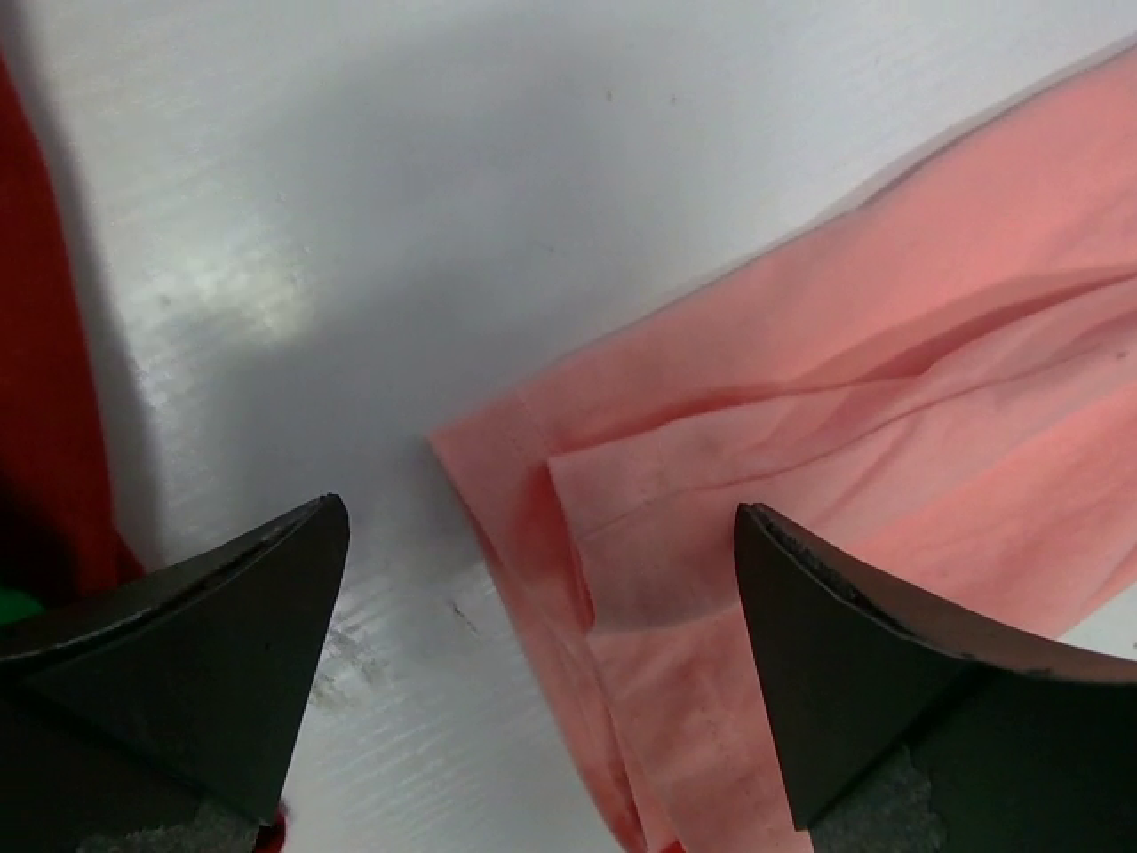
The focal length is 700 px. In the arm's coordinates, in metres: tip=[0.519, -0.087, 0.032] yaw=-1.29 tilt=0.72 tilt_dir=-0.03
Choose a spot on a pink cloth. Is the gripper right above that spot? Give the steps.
Pink cloth: pixel (910, 381)
Going straight down, the gripper lands at: (529, 501)
Error right in the image ≈ 0.094 m
Error up in the image ≈ 0.026 m
Image right, in the arm's axes = (cos(yaw), sin(yaw)) = (cos(-1.29), sin(-1.29)) = (0.277, -0.961)
Image up, in the arm's axes = (-sin(yaw), cos(yaw)) = (0.961, 0.277)
Move = error right × image right + error up × image up = 0.094 × (0.277, -0.961) + 0.026 × (0.961, 0.277) = (0.051, -0.083) m
Target = tip + move = (0.519, -0.087) + (0.051, -0.083) = (0.570, -0.170) m
Length of the move = √(0.051² + (-0.083)²) = 0.097 m
Lined up (within 0.02 m)? 0.097 ≥ 0.02, so no
